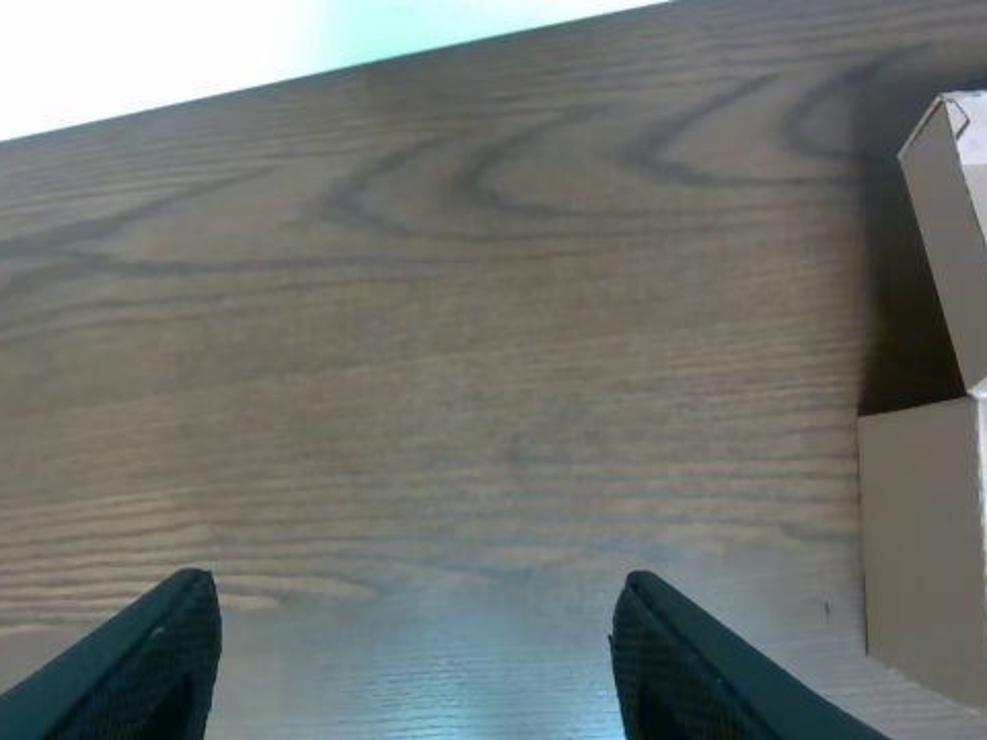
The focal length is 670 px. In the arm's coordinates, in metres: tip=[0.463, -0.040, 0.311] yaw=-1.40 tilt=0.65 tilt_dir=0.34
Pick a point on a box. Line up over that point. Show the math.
Box: pixel (983, 153)
Where the gripper would land: (474, 521)
Offset right in the picture ≈ 0.255 m
Offset up in the picture ≈ 0.182 m
Picture right, in the arm's axes = (cos(yaw), sin(yaw)) = (cos(-1.40), sin(-1.40)) = (0.170, -0.985)
Picture up, in the arm's axes = (-sin(yaw), cos(yaw)) = (0.985, 0.170)
Move = offset right × picture right + offset up × picture up = 0.255 × (0.170, -0.985) + 0.182 × (0.985, 0.170) = (0.223, -0.220) m
New position = tip + move = (0.463, -0.040) + (0.223, -0.220) = (0.686, -0.260) m
Distance to move = √(0.223² + (-0.220)²) = 0.313 m
Lined up before the move (within 0.02 m)? 0.313 ≥ 0.02, so no
